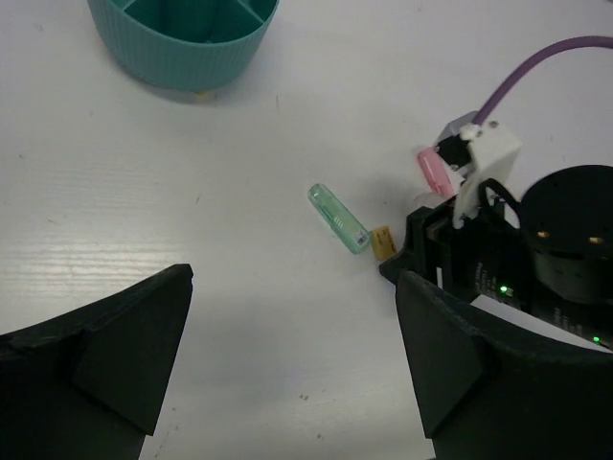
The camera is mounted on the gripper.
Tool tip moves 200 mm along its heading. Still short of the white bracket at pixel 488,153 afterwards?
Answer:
no
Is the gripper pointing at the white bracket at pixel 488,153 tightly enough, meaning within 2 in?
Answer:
no
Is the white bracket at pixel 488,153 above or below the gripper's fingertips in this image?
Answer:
above
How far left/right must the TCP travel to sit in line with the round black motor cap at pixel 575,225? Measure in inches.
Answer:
right: 5.5 in
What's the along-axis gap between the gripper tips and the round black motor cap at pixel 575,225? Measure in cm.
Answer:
4.0 cm
